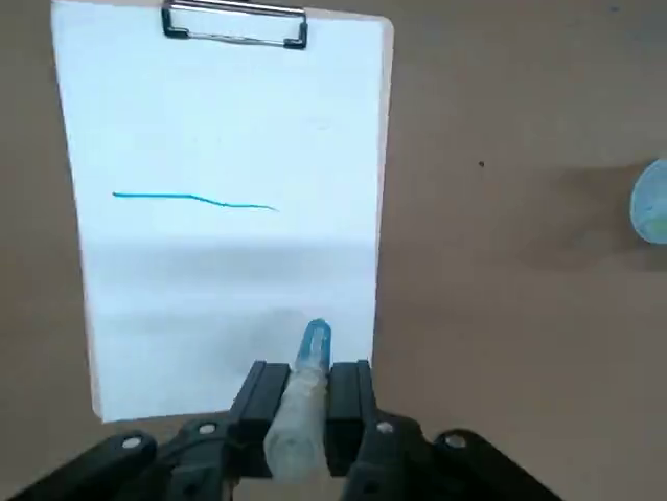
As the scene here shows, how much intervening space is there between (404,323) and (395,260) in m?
0.057

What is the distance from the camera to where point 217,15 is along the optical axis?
0.272 m

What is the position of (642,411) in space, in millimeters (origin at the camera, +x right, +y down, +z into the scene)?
(326, 170, 418)

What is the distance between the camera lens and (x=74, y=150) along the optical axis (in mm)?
274

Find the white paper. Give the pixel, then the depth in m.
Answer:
(198, 126), 0.284 m

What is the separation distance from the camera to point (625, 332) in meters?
0.393

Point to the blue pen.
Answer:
(313, 344)

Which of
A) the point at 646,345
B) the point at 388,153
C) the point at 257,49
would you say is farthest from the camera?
the point at 646,345

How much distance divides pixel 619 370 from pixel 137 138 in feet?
1.588

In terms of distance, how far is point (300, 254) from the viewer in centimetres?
31.6

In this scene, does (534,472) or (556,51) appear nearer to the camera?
(556,51)

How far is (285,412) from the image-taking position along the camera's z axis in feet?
0.360

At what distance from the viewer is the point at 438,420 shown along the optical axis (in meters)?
0.374

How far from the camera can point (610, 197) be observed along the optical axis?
0.358m

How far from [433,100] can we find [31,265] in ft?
1.045

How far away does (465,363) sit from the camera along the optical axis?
366 mm

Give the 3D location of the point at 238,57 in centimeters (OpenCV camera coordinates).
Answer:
(-6.5, -13.4, 27.9)

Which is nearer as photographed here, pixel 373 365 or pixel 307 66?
pixel 307 66

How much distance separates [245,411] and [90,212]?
0.780 ft
